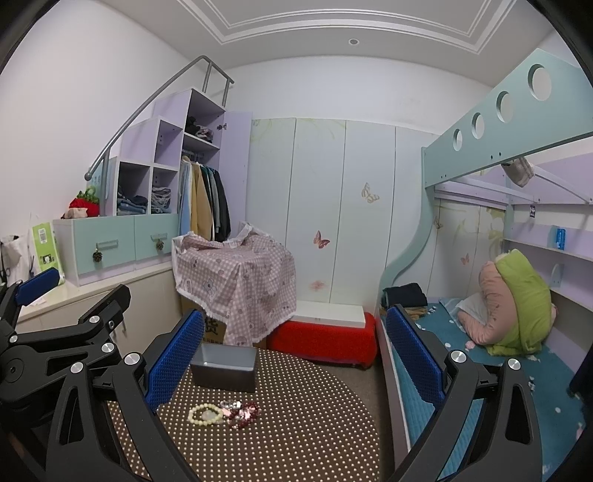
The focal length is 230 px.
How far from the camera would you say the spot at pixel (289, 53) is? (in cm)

Approx. 163.0cm

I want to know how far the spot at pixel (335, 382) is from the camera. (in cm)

Approx. 48.1cm

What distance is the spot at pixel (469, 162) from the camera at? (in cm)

Approx. 78.5cm

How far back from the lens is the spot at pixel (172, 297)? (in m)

Approx. 1.212m

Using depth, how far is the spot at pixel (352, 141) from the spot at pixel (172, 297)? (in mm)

Approx. 1691mm

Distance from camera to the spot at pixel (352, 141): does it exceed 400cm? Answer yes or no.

No

